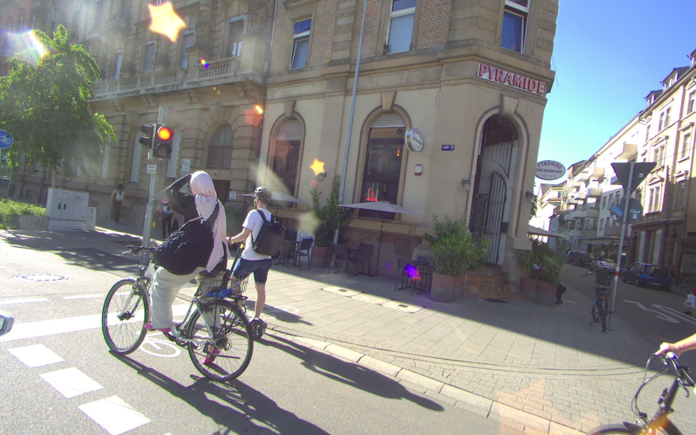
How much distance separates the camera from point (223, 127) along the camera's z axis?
15754mm

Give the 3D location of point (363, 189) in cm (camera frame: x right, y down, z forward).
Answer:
(46, -117, 1160)

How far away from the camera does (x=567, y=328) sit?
750cm

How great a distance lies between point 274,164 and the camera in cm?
1375

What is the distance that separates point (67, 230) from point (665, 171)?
39.6 meters

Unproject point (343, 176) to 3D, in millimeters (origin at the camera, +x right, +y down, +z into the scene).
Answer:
(-200, -1526, 11211)

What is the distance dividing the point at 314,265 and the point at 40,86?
43.7 feet

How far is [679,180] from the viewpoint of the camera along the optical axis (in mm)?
26845

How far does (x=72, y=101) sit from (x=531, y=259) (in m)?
17.2

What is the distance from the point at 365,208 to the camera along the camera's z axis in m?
9.63

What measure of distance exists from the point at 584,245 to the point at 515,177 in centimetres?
5390

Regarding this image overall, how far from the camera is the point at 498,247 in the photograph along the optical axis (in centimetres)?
1082

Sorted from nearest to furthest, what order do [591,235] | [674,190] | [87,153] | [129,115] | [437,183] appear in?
[437,183], [87,153], [129,115], [674,190], [591,235]

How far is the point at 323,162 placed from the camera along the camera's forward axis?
1219 centimetres

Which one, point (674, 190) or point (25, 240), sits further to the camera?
point (674, 190)

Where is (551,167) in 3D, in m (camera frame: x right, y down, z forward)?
(6.50, -1.85, 11.51)

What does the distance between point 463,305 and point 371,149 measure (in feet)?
19.2

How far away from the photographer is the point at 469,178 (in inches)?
387

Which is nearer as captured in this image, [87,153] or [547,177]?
[547,177]

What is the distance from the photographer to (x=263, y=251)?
462 centimetres

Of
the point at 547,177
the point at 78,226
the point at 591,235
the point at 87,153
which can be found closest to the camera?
the point at 547,177

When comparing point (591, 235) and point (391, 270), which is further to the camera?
point (591, 235)

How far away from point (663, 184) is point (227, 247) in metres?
37.2
